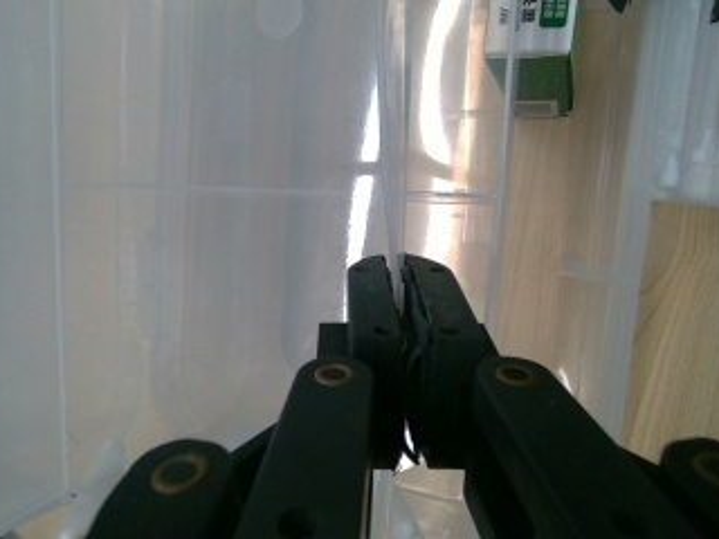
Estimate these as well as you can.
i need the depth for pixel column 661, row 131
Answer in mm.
Roughly 149 millimeters.

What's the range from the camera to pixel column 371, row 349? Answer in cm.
Its depth is about 8.2 centimeters.

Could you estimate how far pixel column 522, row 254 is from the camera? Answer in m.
I'd say 0.256 meters.

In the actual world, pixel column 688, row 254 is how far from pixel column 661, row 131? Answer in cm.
It comes to 10.5 centimeters.

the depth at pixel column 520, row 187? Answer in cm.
The camera is 25.4 centimeters from pixel column 520, row 187.

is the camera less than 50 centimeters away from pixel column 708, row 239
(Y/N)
Y

